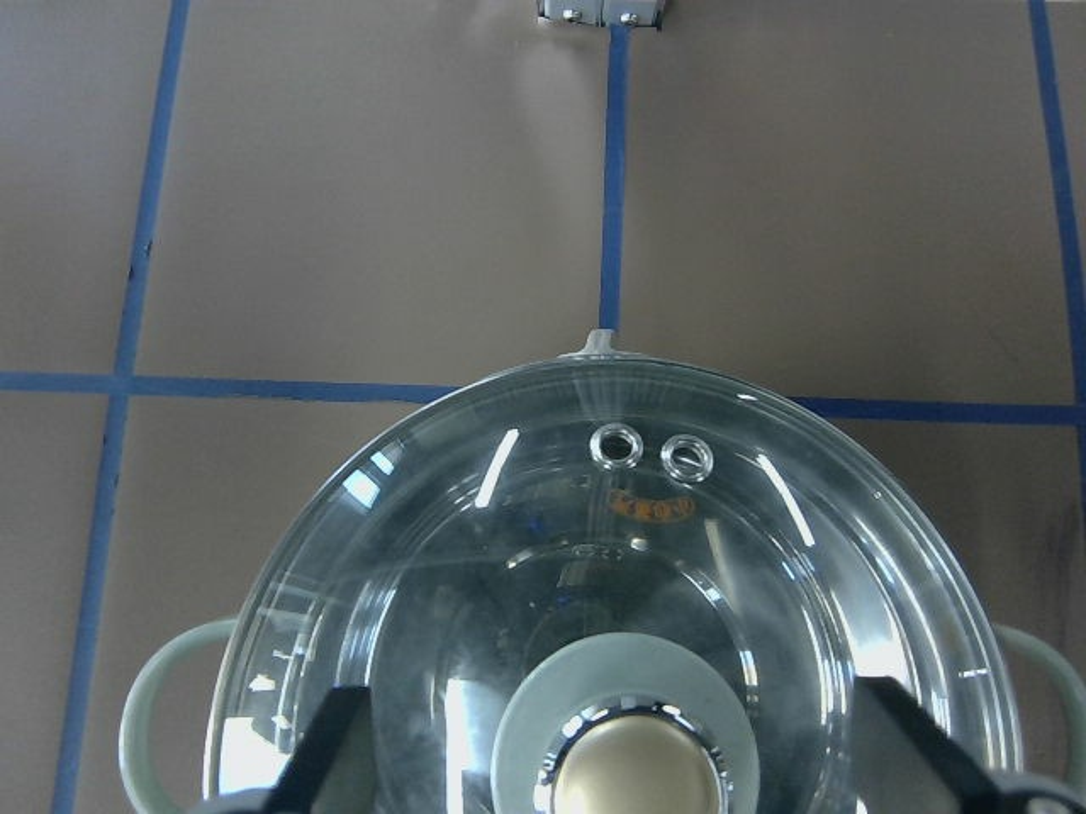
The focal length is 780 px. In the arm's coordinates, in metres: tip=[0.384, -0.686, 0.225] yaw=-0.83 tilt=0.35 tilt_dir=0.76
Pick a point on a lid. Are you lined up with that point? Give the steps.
Lid: at (613, 479)
Going straight down, the gripper lands at: (598, 680)
Offset right in the image: about 0.011 m
Offset up in the image: about 0.062 m
Image right, in the arm's axes = (cos(yaw), sin(yaw)) = (cos(-0.83), sin(-0.83)) = (0.675, -0.738)
Image up, in the arm's axes = (-sin(yaw), cos(yaw)) = (0.738, 0.675)
Move = offset right * image right + offset up * image up = 0.011 * (0.675, -0.738) + 0.062 * (0.738, 0.675) = (0.053, 0.034) m
New position = tip + move = (0.384, -0.686) + (0.053, 0.034) = (0.437, -0.652) m
Length of the move = sqrt(0.053^2 + 0.034^2) = 0.063 m
Lined up (within 0.02 m)? 0.063 >= 0.02, so no
